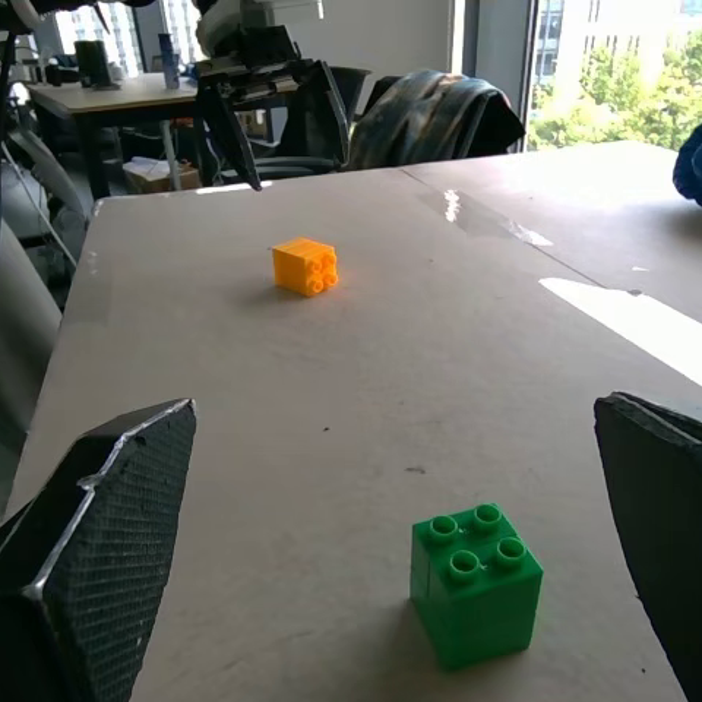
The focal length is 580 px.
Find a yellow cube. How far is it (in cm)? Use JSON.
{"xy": [303, 262], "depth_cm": 42.2}
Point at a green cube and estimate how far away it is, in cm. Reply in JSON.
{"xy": [476, 581], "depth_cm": 17.2}
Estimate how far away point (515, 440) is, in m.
0.28
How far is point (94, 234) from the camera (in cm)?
61.2
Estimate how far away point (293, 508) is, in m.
0.25
